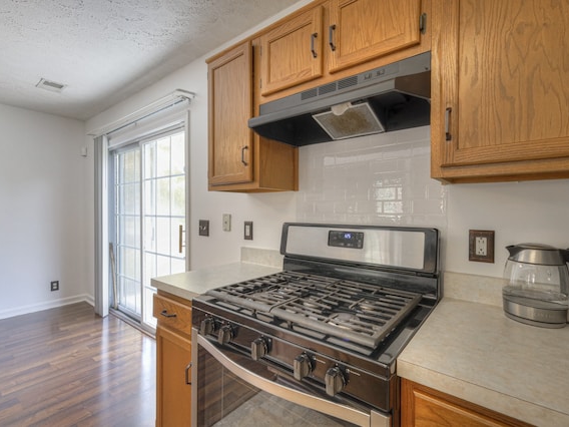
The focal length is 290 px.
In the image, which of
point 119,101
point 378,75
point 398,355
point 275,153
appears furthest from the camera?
point 119,101

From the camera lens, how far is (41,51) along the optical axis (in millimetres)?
2167

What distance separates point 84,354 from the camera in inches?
99.7

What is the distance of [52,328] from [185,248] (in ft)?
6.47

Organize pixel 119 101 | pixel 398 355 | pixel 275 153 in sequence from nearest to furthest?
pixel 398 355, pixel 275 153, pixel 119 101

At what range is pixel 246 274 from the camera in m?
1.62

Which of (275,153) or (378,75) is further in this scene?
(275,153)

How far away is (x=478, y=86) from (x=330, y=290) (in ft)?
2.86

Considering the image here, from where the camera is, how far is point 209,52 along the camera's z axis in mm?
2176

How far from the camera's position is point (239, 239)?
6.55ft

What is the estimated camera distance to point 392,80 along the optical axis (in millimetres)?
986

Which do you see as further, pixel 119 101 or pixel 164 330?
pixel 119 101

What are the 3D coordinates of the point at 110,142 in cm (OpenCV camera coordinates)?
(-206, -84, 345)

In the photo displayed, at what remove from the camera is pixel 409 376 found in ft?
2.26

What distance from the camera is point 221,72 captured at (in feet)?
5.45

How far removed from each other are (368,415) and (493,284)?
0.72 metres

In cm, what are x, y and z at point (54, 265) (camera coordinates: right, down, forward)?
(-296, 66, 375)

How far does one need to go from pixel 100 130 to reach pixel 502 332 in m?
3.81

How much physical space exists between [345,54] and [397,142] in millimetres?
440

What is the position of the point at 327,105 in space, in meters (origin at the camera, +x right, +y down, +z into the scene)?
(0.17, -0.42, 1.14)

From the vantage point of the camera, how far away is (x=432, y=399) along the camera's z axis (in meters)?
0.68

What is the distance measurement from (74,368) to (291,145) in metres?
2.43

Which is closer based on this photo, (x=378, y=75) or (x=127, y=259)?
(x=378, y=75)
